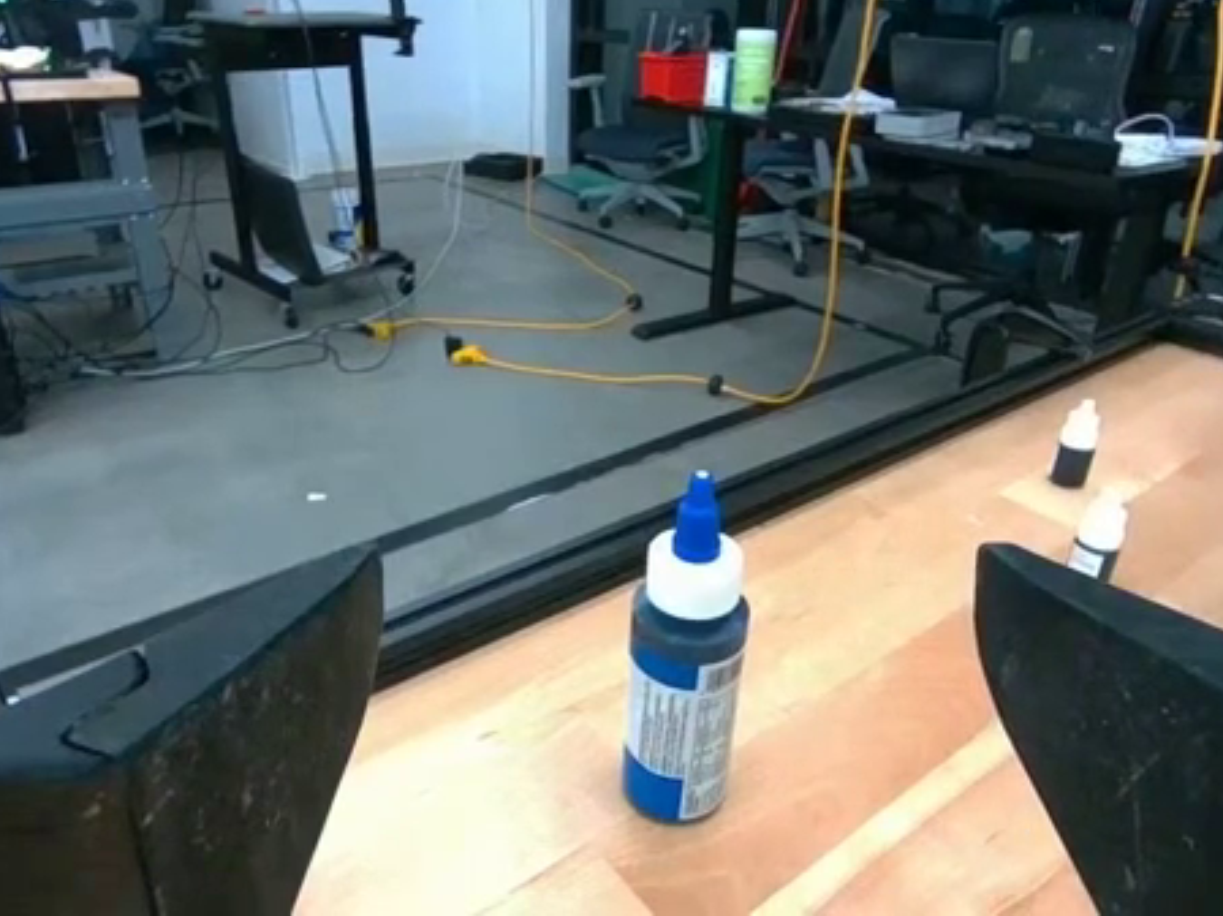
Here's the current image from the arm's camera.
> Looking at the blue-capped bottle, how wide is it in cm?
3.2
